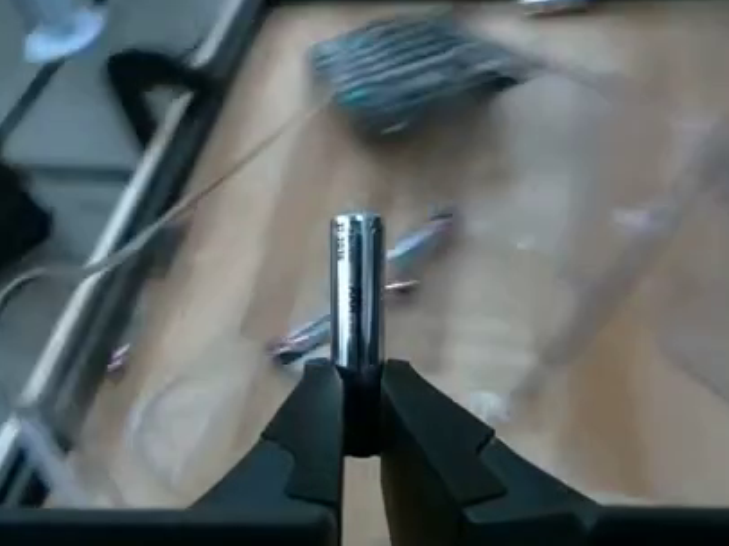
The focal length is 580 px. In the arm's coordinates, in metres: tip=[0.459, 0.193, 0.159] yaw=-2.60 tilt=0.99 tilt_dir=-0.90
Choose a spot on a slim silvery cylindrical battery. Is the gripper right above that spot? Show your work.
Slim silvery cylindrical battery: pixel (354, 309)
Where the gripper would land: (366, 392)
Error right in the image ≈ 0.001 m
Error up in the image ≈ 0.007 m
Image right, in the arm's axes = (cos(yaw), sin(yaw)) = (cos(-2.60), sin(-2.60)) = (-0.857, -0.516)
Image up, in the arm's axes = (-sin(yaw), cos(yaw)) = (0.516, -0.857)
Move = error right × image right + error up × image up = 0.001 × (-0.857, -0.516) + 0.007 × (0.516, -0.857) = (0.003, -0.007) m
New position = tip + move = (0.459, 0.193) + (0.003, -0.007) = (0.462, 0.186) m
Distance to move = √(0.003² + (-0.007)²) = 0.008 m
Lined up (within 0.02 m)? 0.008 < 0.02, so yes
